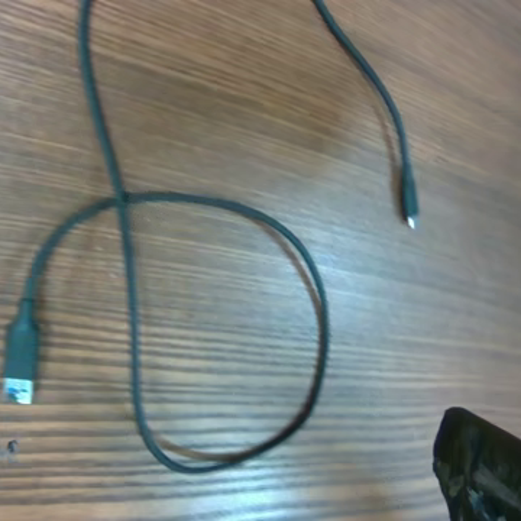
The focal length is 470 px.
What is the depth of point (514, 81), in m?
0.34
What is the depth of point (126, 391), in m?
0.24
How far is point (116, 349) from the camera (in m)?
0.23
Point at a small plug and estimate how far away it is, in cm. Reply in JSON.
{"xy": [22, 335], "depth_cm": 21.0}
